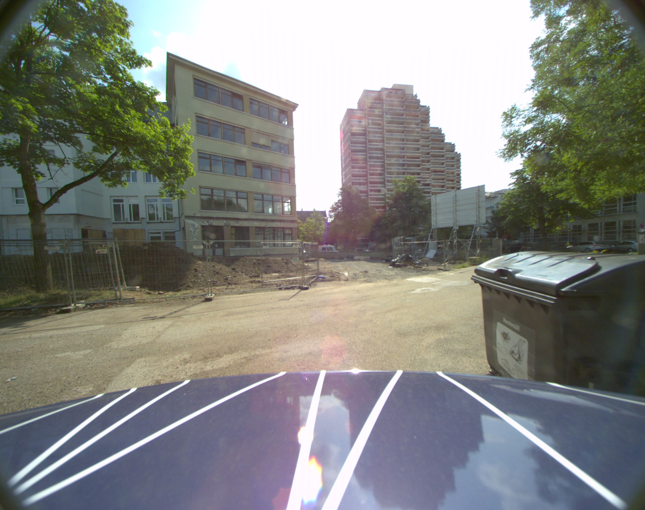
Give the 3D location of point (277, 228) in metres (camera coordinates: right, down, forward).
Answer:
(-6.13, -3.81, 30.09)

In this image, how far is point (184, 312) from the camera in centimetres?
663

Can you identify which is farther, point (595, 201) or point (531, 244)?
point (531, 244)

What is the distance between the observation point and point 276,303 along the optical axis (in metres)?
7.43

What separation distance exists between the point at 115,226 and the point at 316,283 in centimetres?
2995

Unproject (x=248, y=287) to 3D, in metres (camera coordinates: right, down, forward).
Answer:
(-3.57, 1.40, 10.68)

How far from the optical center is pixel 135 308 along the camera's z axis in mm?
7033

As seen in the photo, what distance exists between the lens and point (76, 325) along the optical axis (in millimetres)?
5498

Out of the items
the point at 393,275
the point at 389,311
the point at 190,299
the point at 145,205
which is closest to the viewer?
the point at 389,311

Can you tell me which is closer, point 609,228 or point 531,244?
point 609,228

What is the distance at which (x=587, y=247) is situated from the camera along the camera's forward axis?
3499 centimetres

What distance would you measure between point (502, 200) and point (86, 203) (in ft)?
220

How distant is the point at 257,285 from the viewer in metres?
11.3

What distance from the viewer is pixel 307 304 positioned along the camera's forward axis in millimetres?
7255

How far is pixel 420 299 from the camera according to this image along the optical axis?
761 cm

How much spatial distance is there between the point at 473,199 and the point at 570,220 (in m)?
22.8

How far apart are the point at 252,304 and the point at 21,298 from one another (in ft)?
23.3

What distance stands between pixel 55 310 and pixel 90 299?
3.34 feet

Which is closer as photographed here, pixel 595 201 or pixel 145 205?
pixel 595 201

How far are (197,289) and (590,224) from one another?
147 feet

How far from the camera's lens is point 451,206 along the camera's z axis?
73.3 ft

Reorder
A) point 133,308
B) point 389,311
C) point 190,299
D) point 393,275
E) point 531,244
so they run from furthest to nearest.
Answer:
point 531,244, point 393,275, point 190,299, point 133,308, point 389,311

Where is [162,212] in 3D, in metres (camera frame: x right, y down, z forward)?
(-19.95, -5.58, 28.06)
